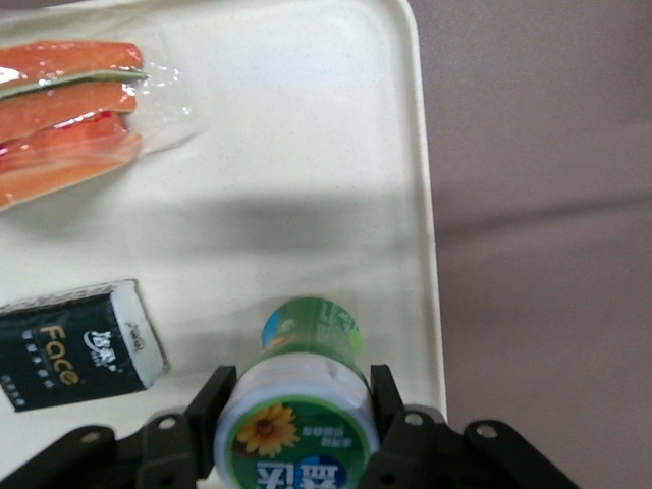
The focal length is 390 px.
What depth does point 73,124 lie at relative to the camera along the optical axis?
150mm

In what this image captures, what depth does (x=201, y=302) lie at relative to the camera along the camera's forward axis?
0.209 meters

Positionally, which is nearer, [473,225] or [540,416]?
[473,225]

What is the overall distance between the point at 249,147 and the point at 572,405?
0.227 m

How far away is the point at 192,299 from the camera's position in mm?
209

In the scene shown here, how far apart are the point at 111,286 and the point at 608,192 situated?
0.249 m

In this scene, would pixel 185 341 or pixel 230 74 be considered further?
pixel 185 341

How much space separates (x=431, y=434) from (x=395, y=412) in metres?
0.015

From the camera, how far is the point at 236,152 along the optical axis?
0.188 meters

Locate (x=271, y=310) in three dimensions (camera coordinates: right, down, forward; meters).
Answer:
(-0.031, 0.035, 0.209)

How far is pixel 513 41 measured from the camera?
0.173 meters

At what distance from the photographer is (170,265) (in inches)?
8.03

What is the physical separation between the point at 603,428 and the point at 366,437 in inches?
7.33

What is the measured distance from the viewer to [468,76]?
0.178 m

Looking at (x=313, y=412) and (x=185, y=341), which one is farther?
(x=185, y=341)

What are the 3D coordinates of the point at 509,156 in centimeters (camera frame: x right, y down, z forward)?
(8.6, -4.2, 18.7)

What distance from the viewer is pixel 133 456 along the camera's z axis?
0.098 metres
